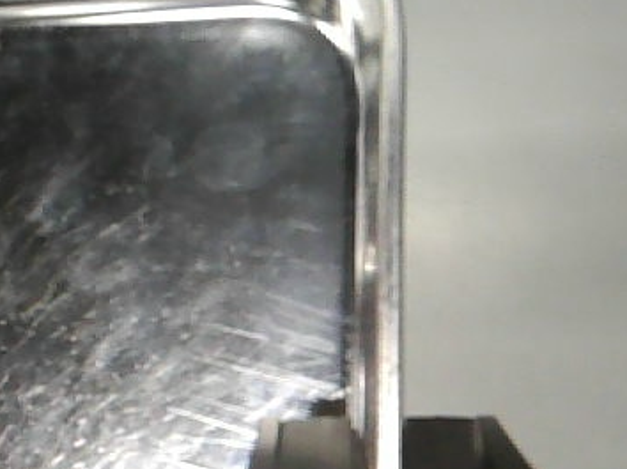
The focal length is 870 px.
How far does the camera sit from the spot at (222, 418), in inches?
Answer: 6.0 in
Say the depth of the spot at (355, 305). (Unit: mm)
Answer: 153 mm
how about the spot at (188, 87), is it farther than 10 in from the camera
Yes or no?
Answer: No
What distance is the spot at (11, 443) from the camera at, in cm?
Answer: 15.5 cm
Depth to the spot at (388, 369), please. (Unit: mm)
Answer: 127 mm
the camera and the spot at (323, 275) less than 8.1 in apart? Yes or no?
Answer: Yes
